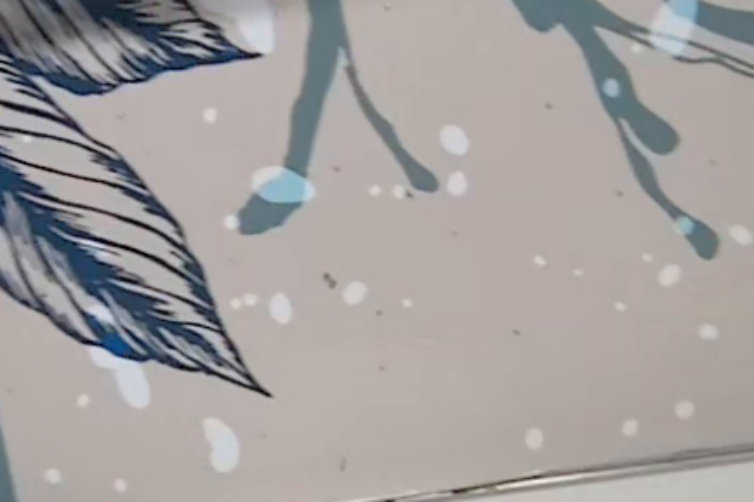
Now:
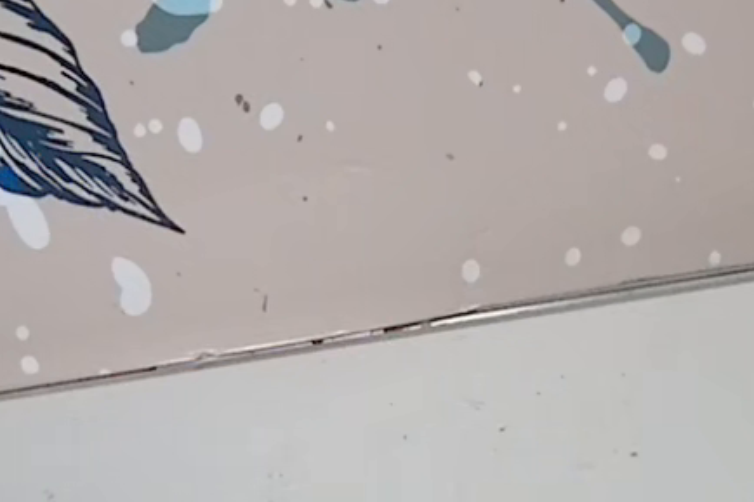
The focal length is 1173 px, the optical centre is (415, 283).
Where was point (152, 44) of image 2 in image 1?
[251, 227]
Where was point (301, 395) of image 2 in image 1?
out of view
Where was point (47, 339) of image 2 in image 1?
[142, 492]
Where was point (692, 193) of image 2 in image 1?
[741, 371]
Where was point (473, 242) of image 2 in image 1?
[537, 412]
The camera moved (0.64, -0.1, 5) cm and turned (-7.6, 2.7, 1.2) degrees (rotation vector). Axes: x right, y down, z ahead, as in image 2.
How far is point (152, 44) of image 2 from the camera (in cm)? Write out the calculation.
In image 1: (251, 227)
Lens distortion: small, but non-square pixels can throw off triangulation
Estimated depth ~ 52.1 cm
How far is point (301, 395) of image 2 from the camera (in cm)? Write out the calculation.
In image 1: out of view, so can't triangulate
Estimated depth ~ 50.3 cm
